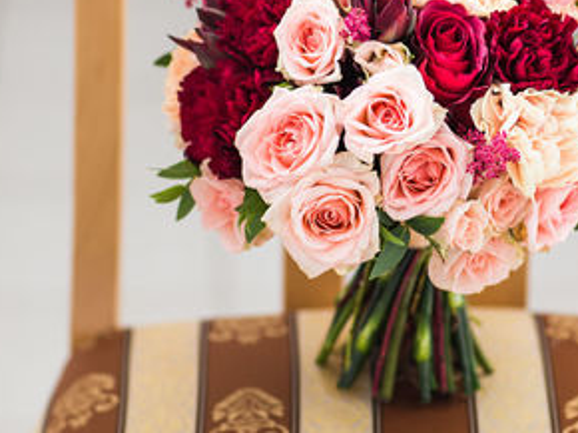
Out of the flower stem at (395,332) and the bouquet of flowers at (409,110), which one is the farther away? the flower stem
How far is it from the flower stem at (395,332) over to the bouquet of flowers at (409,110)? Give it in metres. 0.186 m
